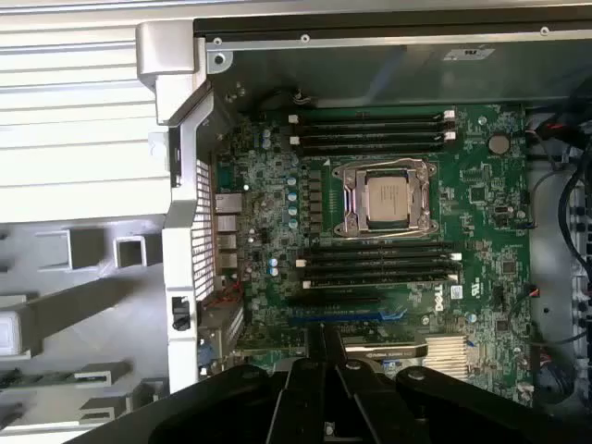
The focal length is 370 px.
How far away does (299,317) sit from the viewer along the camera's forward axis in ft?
1.176

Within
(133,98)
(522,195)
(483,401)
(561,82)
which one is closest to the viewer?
(483,401)

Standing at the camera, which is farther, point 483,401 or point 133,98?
point 133,98

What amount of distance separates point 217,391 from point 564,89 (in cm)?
37.9

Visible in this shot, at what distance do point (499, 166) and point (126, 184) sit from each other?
0.377 m

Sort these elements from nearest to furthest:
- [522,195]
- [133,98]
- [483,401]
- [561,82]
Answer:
[483,401] < [561,82] < [522,195] < [133,98]

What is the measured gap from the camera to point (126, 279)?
372 millimetres

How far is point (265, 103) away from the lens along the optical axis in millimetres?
330

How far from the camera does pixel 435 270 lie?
35.3 cm

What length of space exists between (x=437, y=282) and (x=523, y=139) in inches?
6.46

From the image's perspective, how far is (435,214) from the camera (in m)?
0.355

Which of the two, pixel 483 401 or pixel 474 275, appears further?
pixel 474 275

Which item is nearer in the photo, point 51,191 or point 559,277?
point 559,277

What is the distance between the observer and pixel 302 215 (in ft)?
1.170

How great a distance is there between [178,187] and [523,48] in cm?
23.9

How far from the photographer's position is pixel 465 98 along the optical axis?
34.3 centimetres

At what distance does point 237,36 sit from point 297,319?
0.824ft

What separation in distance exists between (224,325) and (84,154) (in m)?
0.252

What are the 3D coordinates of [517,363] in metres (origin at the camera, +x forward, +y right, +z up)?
(0.358, 0.221, -0.136)

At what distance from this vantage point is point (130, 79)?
1.237ft

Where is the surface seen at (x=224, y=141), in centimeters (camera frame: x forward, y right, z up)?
(33.1, -6.5, 7.7)

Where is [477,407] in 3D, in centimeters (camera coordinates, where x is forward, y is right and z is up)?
(8.5, 4.3, -4.3)

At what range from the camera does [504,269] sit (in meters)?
0.356
